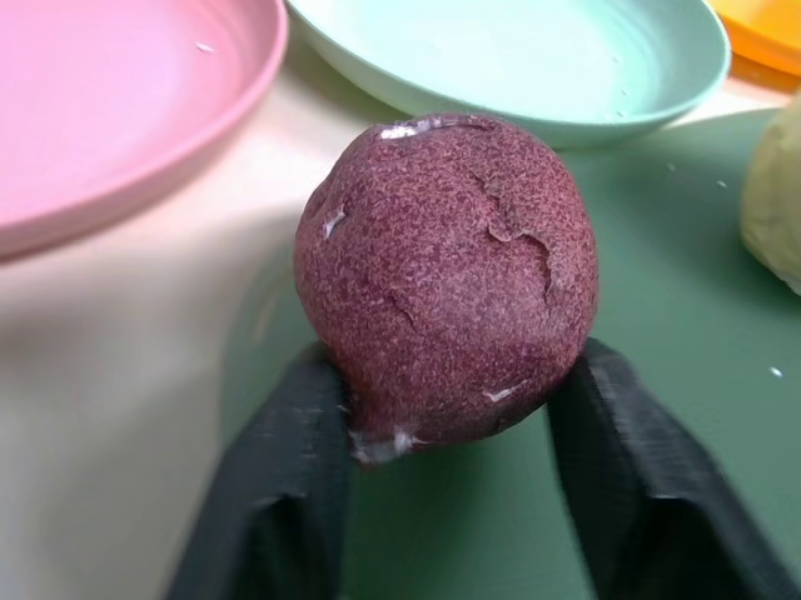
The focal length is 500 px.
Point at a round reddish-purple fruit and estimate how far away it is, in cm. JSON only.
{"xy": [446, 261], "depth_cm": 7.0}
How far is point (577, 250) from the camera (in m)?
0.075
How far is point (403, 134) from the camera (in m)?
0.082
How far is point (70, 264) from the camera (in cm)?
12.7
